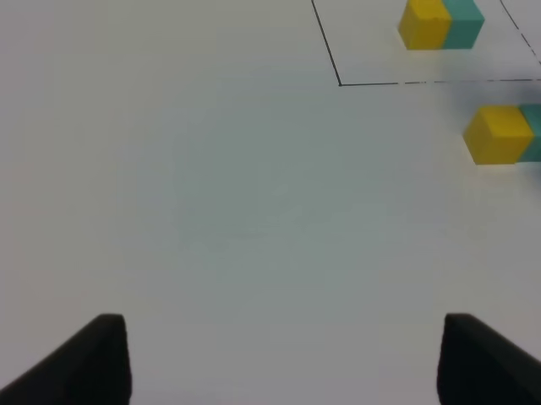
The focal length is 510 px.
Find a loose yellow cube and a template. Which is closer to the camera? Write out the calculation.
Loose yellow cube: at (499, 136), depth ≈ 46.7 cm
Template: at (372, 55), depth ≈ 58.2 cm
Depths: 46.7 < 58.2
Answer: loose yellow cube
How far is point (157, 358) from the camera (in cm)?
35.5
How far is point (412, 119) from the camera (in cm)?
52.1
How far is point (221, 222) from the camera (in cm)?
42.8
